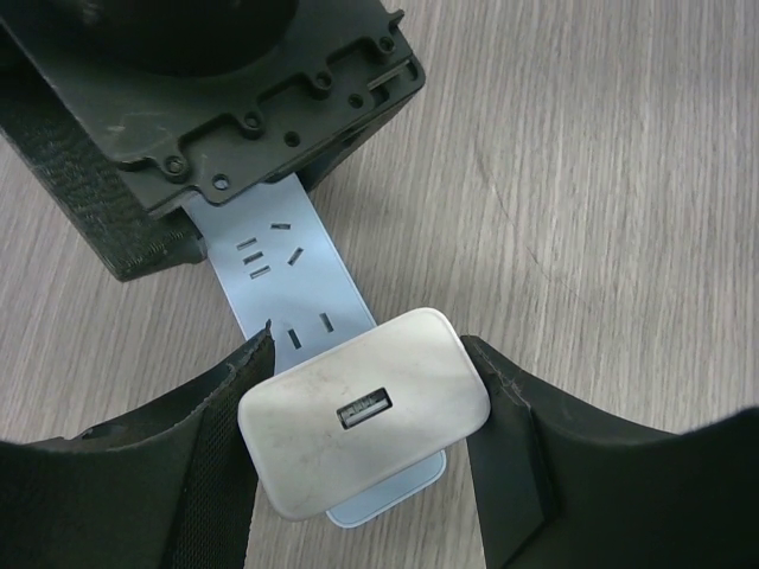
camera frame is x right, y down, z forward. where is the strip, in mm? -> (-38, -12, 174)
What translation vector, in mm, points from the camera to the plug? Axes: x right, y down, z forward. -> (-3, 26, 99)
